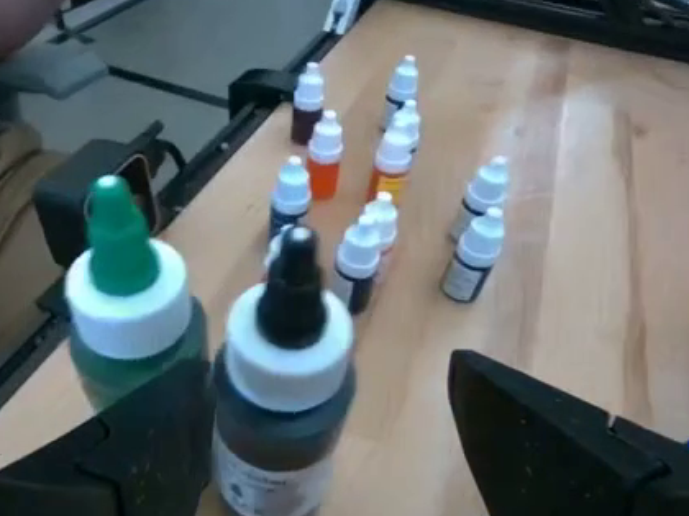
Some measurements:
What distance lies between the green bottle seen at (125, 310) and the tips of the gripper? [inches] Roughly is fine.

About 2 inches.

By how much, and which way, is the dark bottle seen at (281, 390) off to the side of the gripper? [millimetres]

11 millimetres left.

